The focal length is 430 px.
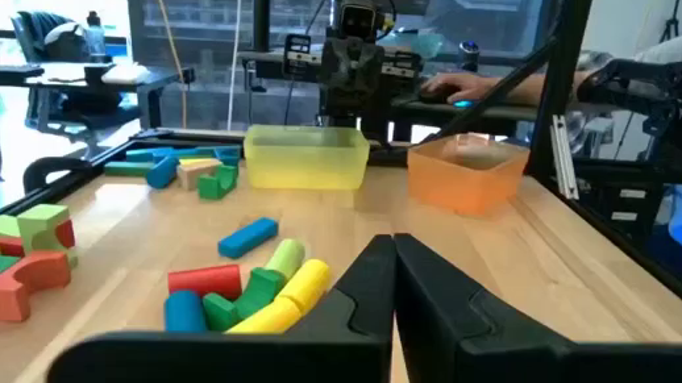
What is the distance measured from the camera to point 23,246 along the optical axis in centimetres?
38.3

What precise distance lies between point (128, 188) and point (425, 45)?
0.928m

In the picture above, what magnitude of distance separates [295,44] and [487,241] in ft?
1.161

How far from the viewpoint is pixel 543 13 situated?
3.311 metres

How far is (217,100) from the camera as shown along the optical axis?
3.354m

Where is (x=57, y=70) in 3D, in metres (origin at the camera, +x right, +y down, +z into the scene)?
(-1.355, -0.579, 2.006)

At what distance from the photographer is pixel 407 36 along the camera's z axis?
1.163 metres

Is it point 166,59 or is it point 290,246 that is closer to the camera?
point 290,246

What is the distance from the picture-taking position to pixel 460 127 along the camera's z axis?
0.734m

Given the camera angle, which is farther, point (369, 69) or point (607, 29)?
point (607, 29)

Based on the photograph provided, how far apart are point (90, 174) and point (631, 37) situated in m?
4.041

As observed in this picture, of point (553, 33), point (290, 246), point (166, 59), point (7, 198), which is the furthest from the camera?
point (166, 59)

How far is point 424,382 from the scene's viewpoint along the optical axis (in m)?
0.076

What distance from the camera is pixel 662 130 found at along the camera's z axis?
0.751 meters

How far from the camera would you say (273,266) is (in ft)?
1.260

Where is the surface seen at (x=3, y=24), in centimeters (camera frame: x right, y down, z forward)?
(-243.8, -120.8, 302.1)

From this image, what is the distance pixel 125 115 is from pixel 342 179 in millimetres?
2542

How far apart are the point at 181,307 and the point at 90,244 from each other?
7.78 inches

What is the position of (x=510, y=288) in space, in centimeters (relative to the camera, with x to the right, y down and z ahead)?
(16.8, 9.6, 42.4)

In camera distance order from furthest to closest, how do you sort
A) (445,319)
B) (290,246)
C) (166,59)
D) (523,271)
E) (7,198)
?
1. (166,59)
2. (7,198)
3. (523,271)
4. (290,246)
5. (445,319)

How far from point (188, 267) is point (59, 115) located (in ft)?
9.164

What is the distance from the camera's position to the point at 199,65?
128.52 inches

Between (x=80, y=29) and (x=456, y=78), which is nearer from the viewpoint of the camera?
(x=456, y=78)
